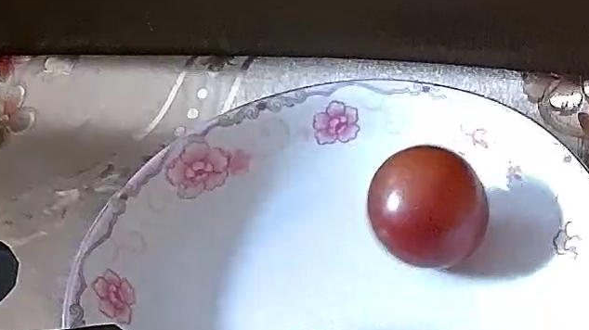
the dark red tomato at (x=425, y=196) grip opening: 41 millimeters
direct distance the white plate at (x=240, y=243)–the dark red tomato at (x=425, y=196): 81 millimeters
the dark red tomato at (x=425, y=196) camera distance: 224 millimeters
